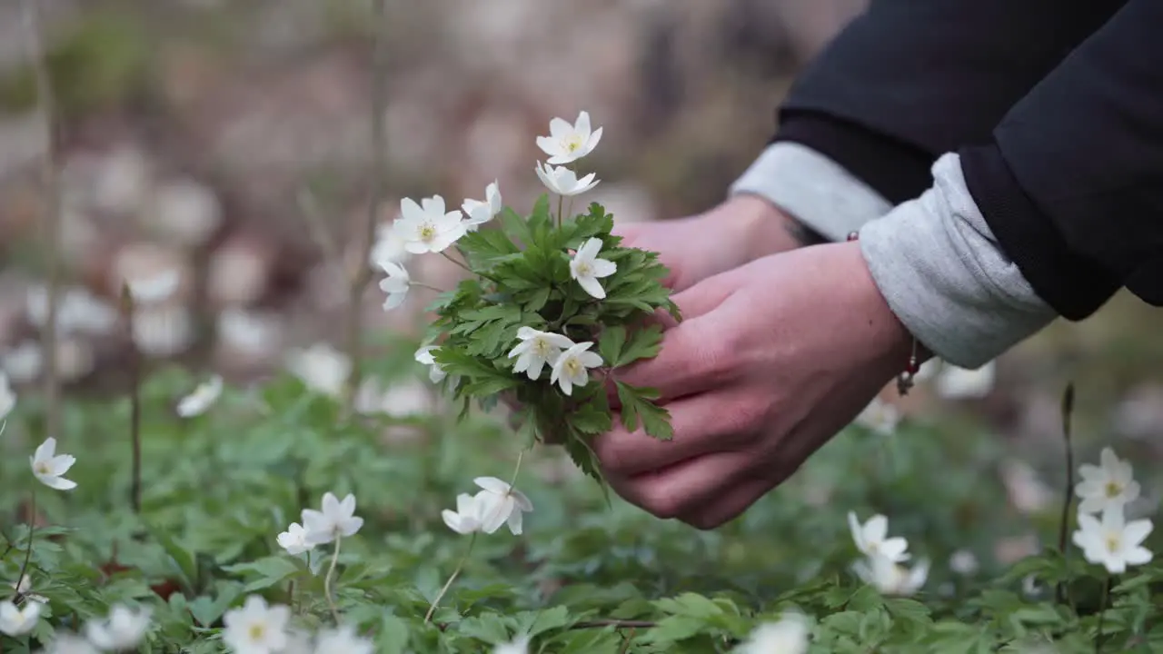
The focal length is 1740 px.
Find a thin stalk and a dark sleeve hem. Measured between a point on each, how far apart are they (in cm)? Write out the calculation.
Thin stalk: pixel (1068, 480), depth: about 75.3 cm
Dark sleeve hem: pixel (1033, 239), depth: about 63.8 cm
Offset across the image: about 10.9 cm
Depth offset = 75.3 - 63.8 = 11.5 cm
Distance = sqrt(offset across the image^2 + depth offset^2) = sqrt(10.9^2 + 11.5^2) = 15.8 cm
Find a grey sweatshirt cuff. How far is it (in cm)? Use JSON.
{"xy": [950, 274], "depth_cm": 64.8}
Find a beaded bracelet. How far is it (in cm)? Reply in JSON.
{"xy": [912, 357], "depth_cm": 67.8}
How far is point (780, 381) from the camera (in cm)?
65.2
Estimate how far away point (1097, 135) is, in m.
0.63
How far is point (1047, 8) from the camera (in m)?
0.80
